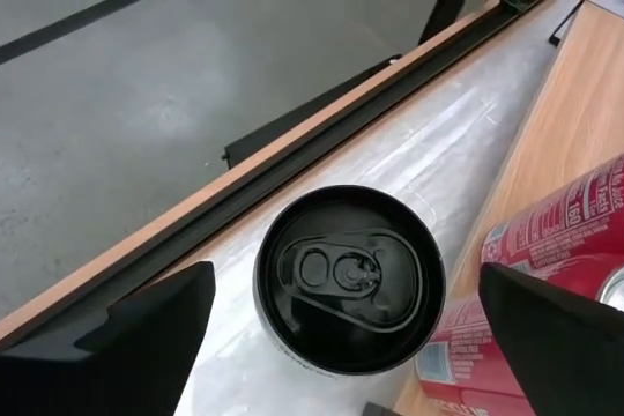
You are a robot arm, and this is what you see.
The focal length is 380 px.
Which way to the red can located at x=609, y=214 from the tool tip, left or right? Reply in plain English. Aligning the TCP with the red can located at x=609, y=214 requires a shift to the right.
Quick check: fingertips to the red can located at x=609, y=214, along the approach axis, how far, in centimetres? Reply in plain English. Looking down the gripper's axis, the fingertips are behind the red can located at x=609, y=214 by 3.2 centimetres.
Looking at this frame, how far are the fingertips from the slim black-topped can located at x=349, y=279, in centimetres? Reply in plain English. The slim black-topped can located at x=349, y=279 is located 0.5 centimetres from the end effector's fingertips.
